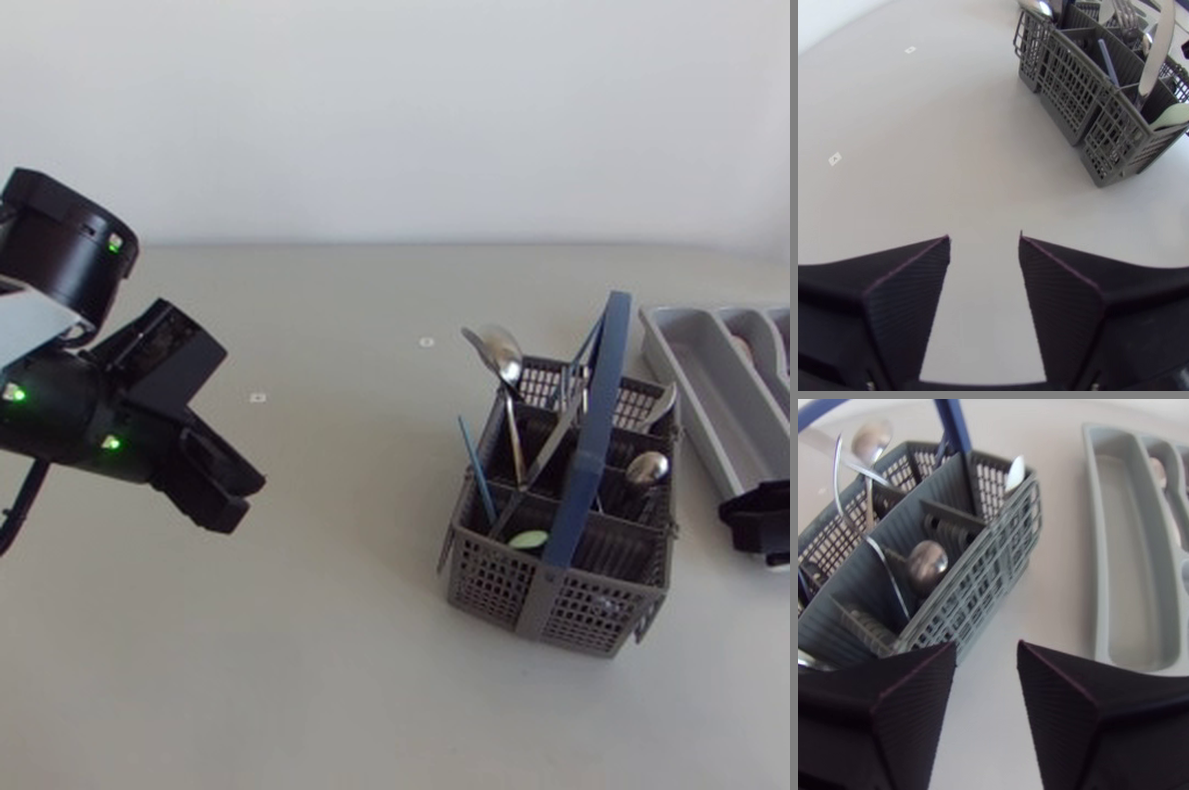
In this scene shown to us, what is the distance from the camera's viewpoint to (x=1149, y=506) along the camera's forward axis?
272 millimetres

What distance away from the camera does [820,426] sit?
64.1cm

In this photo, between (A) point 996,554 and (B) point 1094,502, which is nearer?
(A) point 996,554

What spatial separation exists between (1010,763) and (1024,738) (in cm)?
2.6

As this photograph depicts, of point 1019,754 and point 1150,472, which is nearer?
point 1019,754

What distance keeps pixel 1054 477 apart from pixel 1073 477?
0.028m

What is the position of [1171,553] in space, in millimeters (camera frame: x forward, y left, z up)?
(223, -182, 39)

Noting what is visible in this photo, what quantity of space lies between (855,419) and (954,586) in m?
0.776

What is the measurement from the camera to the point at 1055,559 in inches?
11.15

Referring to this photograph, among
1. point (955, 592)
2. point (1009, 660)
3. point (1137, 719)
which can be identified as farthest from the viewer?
point (1009, 660)

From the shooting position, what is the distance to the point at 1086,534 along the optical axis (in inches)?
11.63

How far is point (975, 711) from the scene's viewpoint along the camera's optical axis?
218 mm

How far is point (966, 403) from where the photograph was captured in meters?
0.519

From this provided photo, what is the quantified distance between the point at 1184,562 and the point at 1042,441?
1.043 ft

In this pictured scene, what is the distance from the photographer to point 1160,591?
24.3cm

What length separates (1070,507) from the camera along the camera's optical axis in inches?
12.50

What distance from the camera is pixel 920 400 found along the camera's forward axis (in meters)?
0.569

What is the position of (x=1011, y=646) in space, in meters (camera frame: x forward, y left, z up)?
(0.244, -0.017, -0.048)

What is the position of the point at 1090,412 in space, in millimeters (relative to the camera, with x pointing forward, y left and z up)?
(455, -219, 399)

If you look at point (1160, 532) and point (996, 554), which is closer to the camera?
point (996, 554)

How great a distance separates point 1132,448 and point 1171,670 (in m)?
0.316

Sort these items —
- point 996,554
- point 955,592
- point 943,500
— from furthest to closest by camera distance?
point 943,500 → point 996,554 → point 955,592

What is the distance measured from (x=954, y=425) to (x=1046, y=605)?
19.0cm
